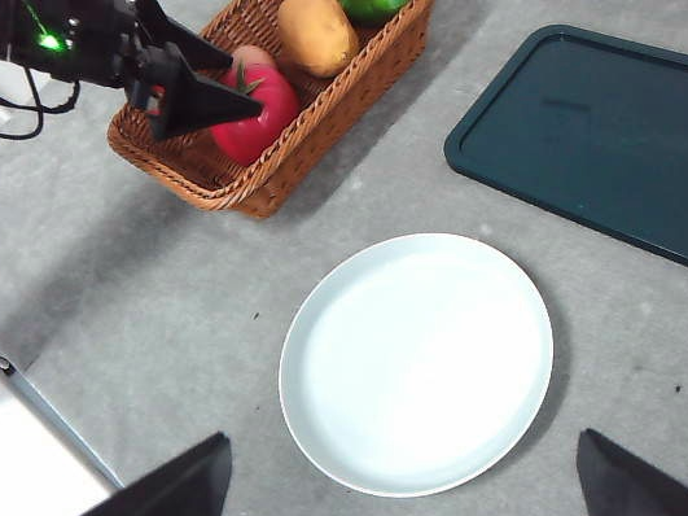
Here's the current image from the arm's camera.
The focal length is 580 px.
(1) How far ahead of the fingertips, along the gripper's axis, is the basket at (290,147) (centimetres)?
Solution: 35.7 cm ahead.
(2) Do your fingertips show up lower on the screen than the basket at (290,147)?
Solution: Yes.
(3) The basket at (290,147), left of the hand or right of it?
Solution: Going by the photo, left.
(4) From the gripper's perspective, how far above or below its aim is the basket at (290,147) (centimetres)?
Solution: Approximately 2.6 cm up.
